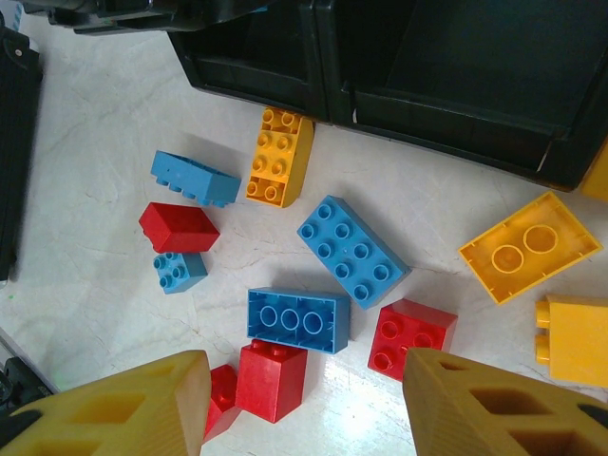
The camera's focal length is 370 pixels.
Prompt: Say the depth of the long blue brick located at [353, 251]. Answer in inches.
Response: The camera is 8.2 in from the long blue brick located at [353, 251].

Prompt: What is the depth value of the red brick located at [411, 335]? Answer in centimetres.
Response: The red brick located at [411, 335] sits about 17.7 cm away.

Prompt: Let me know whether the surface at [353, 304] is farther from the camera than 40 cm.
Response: No.

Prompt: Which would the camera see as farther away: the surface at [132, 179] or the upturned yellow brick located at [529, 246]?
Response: The surface at [132, 179], it's more distant.

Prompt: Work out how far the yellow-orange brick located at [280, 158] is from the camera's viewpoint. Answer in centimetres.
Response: About 24.1 cm from the camera.

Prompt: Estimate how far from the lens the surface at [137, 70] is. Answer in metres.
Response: The camera is 0.352 m from the surface at [137, 70].

